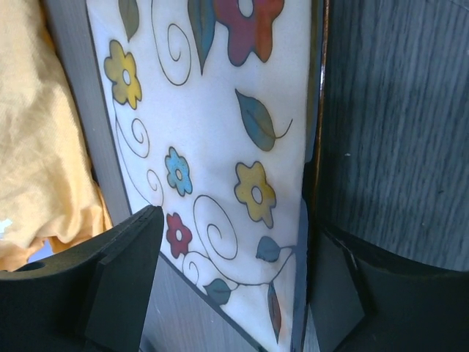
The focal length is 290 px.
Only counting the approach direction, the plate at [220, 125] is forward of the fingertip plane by 3.6 cm.
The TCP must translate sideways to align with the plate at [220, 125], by 0.4 cm to the left.
